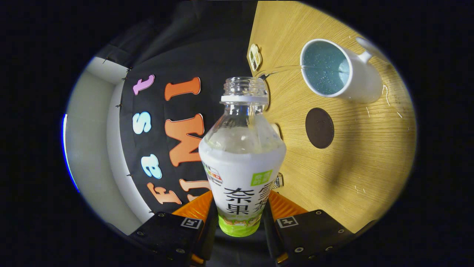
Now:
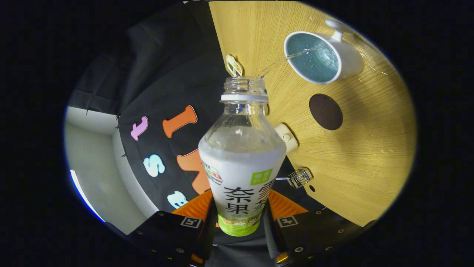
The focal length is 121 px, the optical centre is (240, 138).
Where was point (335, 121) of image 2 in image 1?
[324, 140]
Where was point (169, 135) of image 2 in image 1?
[167, 98]
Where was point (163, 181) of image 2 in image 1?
[144, 140]
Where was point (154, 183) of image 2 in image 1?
[134, 140]
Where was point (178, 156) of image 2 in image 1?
[167, 120]
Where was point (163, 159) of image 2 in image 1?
[153, 119]
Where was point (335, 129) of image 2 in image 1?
[320, 148]
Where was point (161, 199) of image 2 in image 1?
[135, 159]
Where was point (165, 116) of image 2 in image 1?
[171, 80]
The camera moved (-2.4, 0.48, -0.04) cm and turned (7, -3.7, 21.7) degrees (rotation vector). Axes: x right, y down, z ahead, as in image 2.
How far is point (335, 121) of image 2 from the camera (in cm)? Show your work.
In image 1: (324, 140)
Lens distortion: too large to triangulate
Estimated depth ≈ 20.1 cm
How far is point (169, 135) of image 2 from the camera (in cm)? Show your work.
In image 1: (167, 98)
Lens distortion: too large to triangulate
Estimated depth ≈ 72.7 cm
